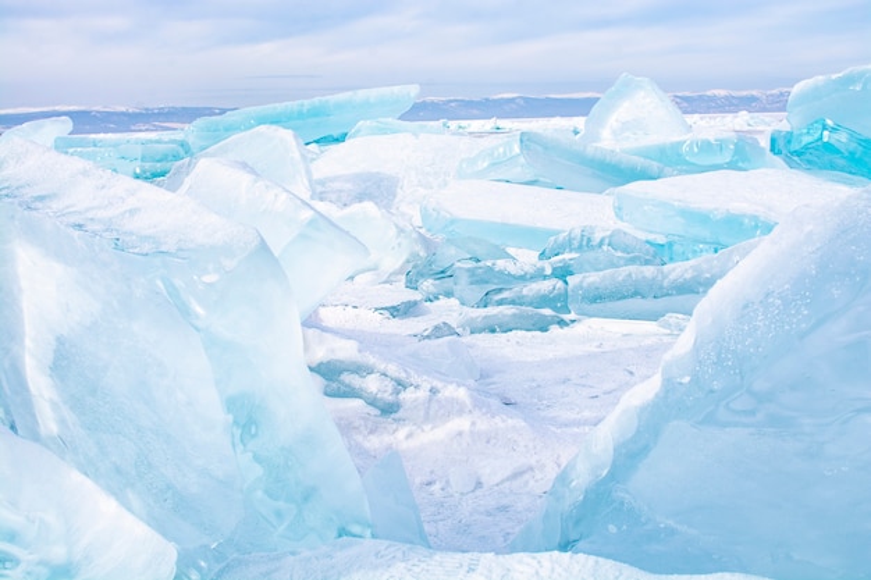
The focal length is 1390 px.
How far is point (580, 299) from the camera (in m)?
5.884
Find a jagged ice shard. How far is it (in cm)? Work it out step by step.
Location: (280, 227)
Endpoints: (196, 162), (347, 277)
Span in the image = sqrt((347 - 196)**2 + (277 - 162)**2) = 190 px
True span ~ 63.8 cm
Depth = focal length * true span / span in the image = 1390 * 63.8 / 190 = 466.7 cm
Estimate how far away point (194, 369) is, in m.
3.922
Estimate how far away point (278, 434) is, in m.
4.014
